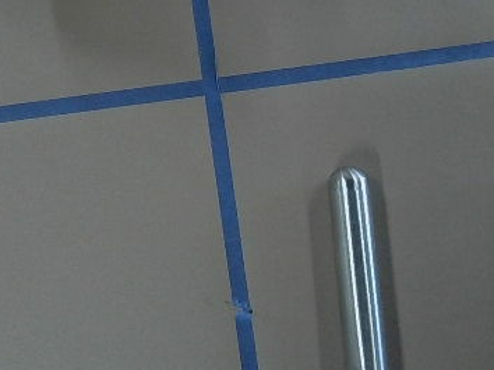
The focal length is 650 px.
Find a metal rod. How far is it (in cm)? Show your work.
Position in the image: (349, 187)
Opposite edges: (342, 320), (381, 316)
Size in the image = √((381 − 342)² + (320 − 316)²) = 39 px
Real size ≈ 2.3 cm
Depth = focal length × real size / size in the image = 650 × 2.3 / 39 = 38.3 cm
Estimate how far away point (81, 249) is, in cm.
38.4
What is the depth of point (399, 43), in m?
0.396
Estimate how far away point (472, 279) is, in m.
0.393
